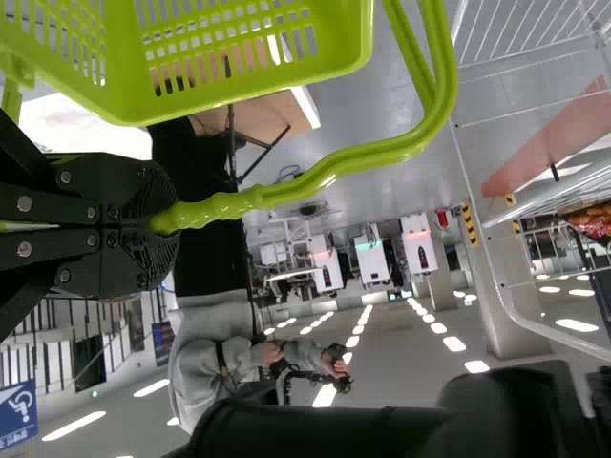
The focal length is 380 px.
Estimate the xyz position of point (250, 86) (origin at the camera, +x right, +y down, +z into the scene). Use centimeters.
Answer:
(-4.9, -12.5, 33.6)

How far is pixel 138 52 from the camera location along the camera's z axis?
35.1 cm

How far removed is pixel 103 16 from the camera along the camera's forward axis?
1.046 feet

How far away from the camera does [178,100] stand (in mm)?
350

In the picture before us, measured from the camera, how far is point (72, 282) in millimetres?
162

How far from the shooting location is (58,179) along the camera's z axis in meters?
0.152

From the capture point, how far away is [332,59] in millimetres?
326

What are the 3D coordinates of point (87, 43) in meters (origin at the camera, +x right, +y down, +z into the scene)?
(-0.180, -0.150, 0.306)

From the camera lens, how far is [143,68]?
354mm

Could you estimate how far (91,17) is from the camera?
12.13 inches

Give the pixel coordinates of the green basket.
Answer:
(240, 57)
